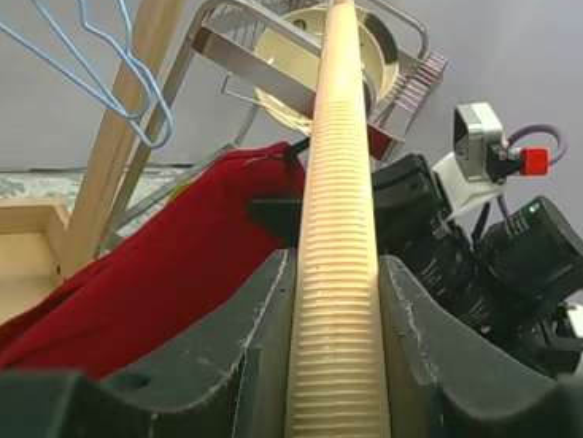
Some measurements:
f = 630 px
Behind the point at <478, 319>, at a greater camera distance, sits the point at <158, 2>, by 4.8 in.
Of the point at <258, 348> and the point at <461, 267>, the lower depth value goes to the point at <258, 348>.
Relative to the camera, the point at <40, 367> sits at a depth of 16.9 in.
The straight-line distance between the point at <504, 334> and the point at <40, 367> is 12.9 in.
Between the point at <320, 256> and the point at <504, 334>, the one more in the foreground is the point at <320, 256>.
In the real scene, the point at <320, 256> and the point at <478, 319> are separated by 14.1 in, point to point.
